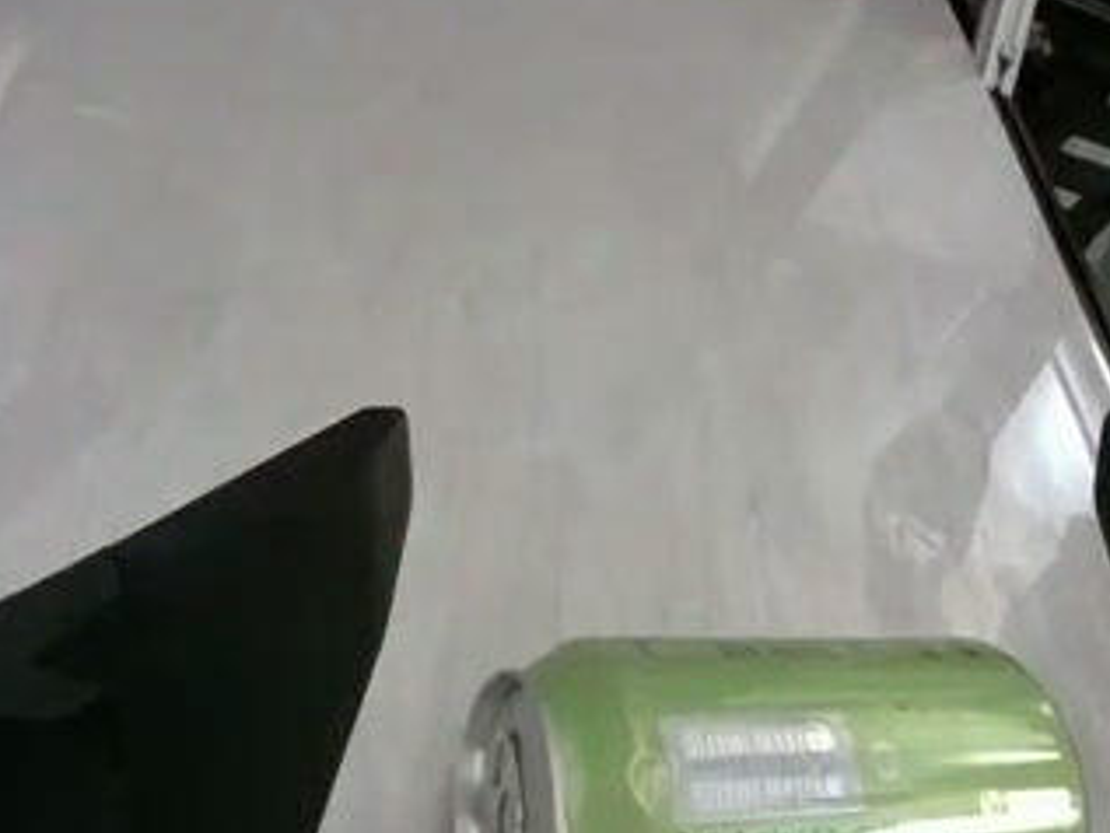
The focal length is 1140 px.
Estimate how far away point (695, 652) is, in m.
0.217
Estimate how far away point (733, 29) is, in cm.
52.2
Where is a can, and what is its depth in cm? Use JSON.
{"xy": [670, 754], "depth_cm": 19.2}
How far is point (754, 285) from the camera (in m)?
0.403
